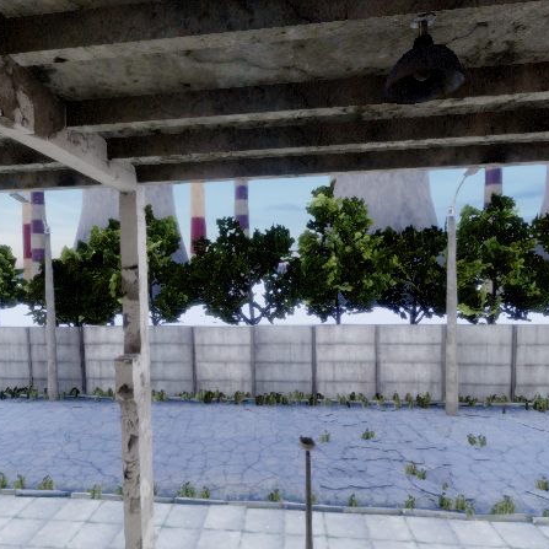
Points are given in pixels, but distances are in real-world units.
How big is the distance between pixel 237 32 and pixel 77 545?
34.9ft

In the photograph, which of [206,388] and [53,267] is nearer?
[206,388]

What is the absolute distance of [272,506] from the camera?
33.3ft

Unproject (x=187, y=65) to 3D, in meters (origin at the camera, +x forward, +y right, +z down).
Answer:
(3.89, -0.87, -2.03)

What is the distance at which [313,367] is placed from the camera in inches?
766

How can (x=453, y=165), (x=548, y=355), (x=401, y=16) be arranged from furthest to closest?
1. (x=548, y=355)
2. (x=453, y=165)
3. (x=401, y=16)

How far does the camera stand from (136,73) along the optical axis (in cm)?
395

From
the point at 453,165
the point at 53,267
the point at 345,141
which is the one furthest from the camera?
the point at 53,267

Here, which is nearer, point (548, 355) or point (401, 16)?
point (401, 16)

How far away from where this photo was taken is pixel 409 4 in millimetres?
3007

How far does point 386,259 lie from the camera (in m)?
23.9

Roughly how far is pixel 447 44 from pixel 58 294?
2272 cm

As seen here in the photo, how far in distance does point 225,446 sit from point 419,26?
13855 millimetres

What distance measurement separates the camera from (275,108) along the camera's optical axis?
430 centimetres

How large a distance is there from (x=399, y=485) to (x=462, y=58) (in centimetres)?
1125

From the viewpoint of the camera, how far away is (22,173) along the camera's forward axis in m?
6.48

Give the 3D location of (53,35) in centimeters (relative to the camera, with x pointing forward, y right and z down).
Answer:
(310, -178, -191)

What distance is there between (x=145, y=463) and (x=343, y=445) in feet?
31.5

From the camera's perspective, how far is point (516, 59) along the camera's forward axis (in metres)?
4.15

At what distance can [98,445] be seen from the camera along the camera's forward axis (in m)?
13.8

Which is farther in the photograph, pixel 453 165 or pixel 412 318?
pixel 412 318

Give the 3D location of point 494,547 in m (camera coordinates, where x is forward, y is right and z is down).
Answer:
(8.97, 4.86, 6.12)

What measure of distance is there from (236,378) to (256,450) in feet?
20.0
